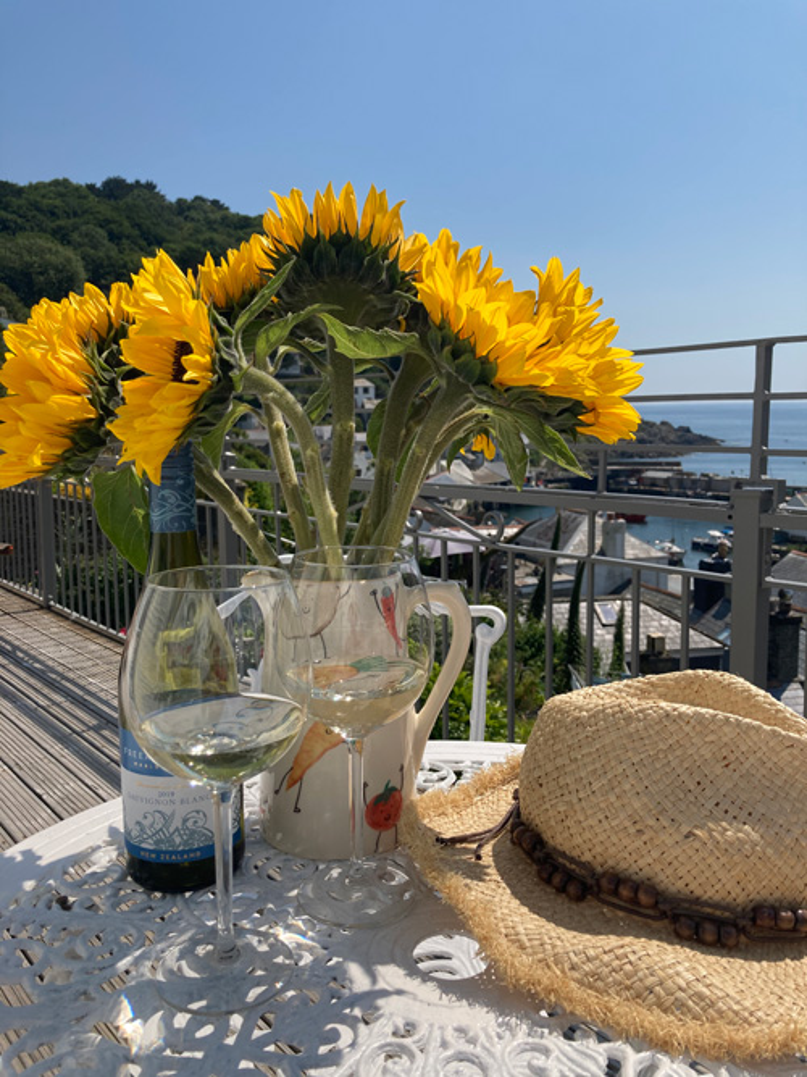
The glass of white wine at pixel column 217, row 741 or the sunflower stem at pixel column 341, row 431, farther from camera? My answer is the sunflower stem.
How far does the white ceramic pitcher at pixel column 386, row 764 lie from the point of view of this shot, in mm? Approximately 696 millimetres.
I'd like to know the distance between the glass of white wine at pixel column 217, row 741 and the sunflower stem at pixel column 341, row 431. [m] Looks like 0.251 metres.
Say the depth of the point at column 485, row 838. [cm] The point at column 485, row 838 sits about 63.8 centimetres away.
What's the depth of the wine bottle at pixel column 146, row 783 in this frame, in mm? Its depth is about 656 millimetres.
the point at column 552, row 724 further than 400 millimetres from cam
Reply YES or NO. YES
